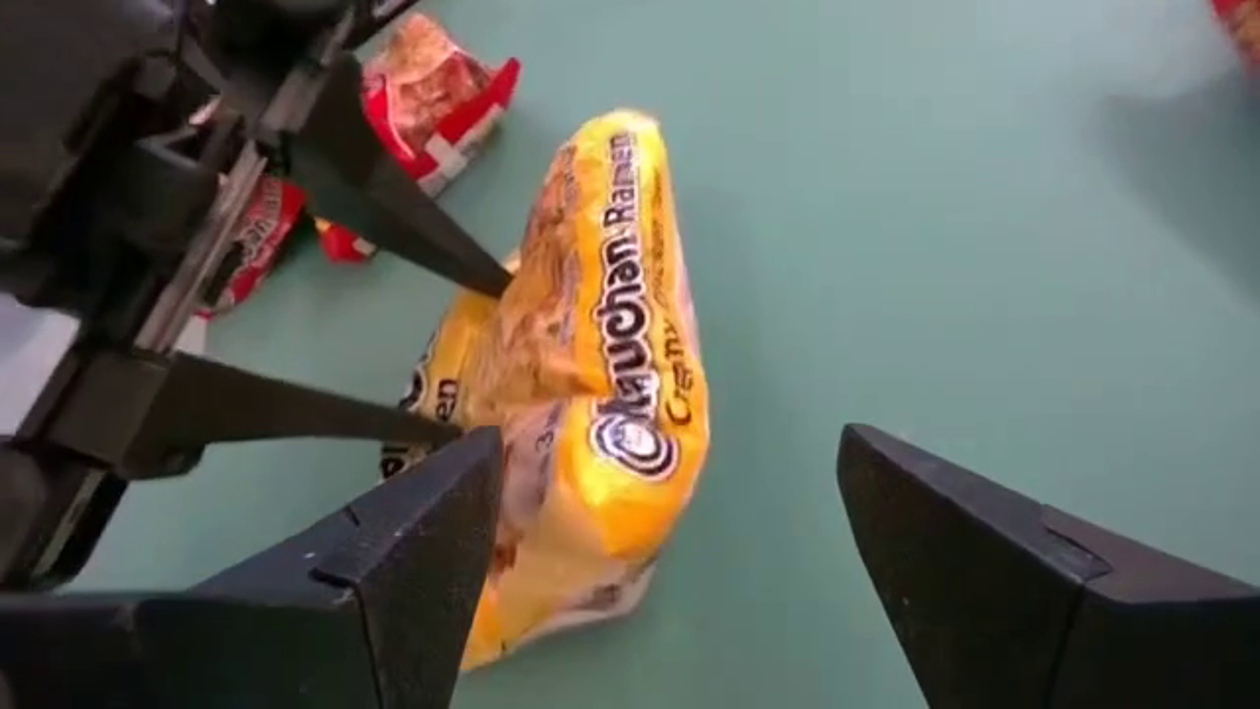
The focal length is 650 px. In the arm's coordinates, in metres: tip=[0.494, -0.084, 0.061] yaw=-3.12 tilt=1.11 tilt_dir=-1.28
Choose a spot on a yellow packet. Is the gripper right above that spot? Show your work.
Yellow packet: pixel (562, 363)
Spot straight below the gripper: (782, 565)
Gap right in the image ≈ -0.032 m
Gap up in the image ≈ 0.037 m
Image right, in the arm's axes = (cos(yaw), sin(yaw)) = (cos(-3.12), sin(-3.12)) = (-1.000, -0.022)
Image up, in the arm's axes = (-sin(yaw), cos(yaw)) = (0.022, -1.000)
Move = gap right · image right + gap up · image up = -0.032 · (-1.000, -0.022) + 0.037 · (0.022, -1.000) = (0.033, -0.036) m
Target = tip + move = (0.494, -0.084) + (0.033, -0.036) = (0.527, -0.120) m
Distance to move = √(0.033² + (-0.036)²) = 0.049 m
Lined up (within 0.02 m)? 0.049 ≥ 0.02, so no
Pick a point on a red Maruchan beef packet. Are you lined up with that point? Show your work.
Red Maruchan beef packet: pixel (436, 97)
Spot straight below the gripper: (782, 565)
Gap right in the image ≈ -0.112 m
Gap up in the image ≈ 0.216 m
Image right, in the arm's axes = (cos(yaw), sin(yaw)) = (cos(-3.12), sin(-3.12)) = (-1.000, -0.022)
Image up, in the arm's axes = (-sin(yaw), cos(yaw)) = (0.022, -1.000)
Move = gap right · image right + gap up · image up = -0.112 · (-1.000, -0.022) + 0.216 · (0.022, -1.000) = (0.117, -0.214) m
Target = tip + move = (0.494, -0.084) + (0.117, -0.214) = (0.611, -0.298) m
Distance to move = √(0.117² + (-0.214)²) = 0.244 m
Lined up (within 0.02 m)? 0.244 ≥ 0.02, so no
